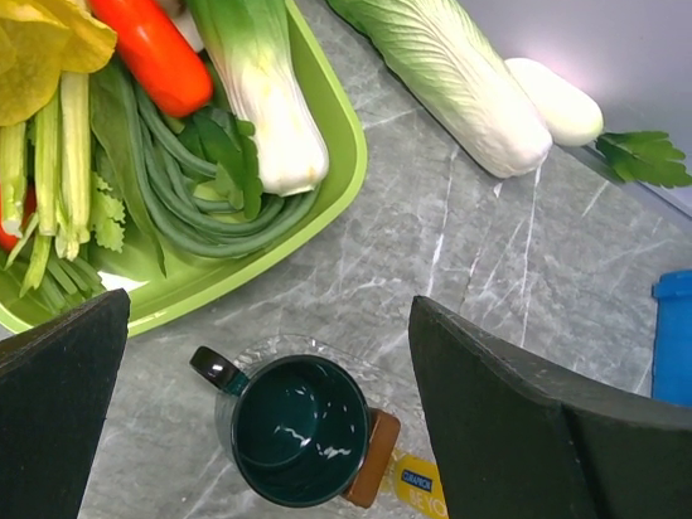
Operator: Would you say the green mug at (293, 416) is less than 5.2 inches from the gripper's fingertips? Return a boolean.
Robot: false
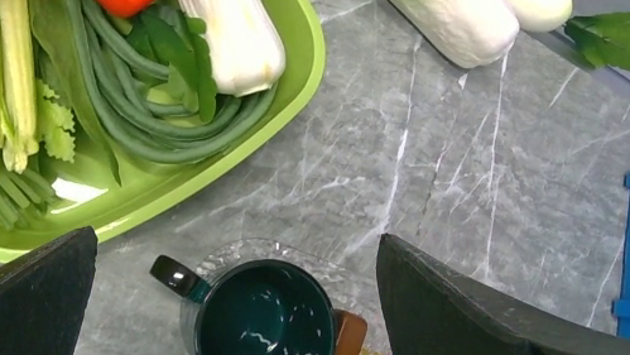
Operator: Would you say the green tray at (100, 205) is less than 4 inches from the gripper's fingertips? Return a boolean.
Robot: false
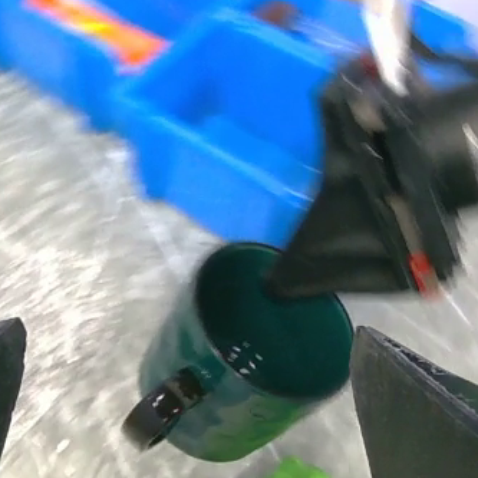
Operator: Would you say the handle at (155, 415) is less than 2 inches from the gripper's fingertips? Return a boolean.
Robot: false
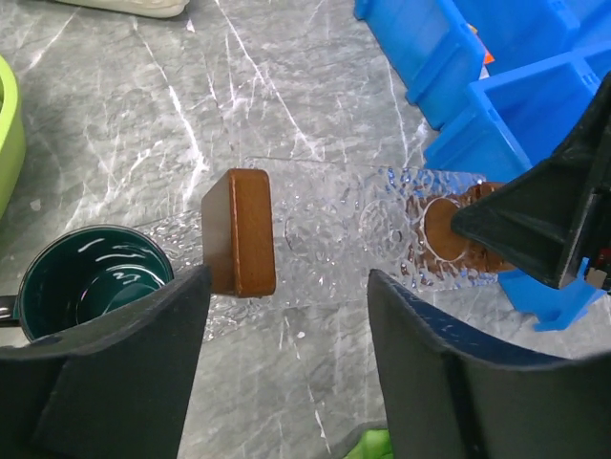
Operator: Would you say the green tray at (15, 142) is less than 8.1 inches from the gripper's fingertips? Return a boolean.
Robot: false
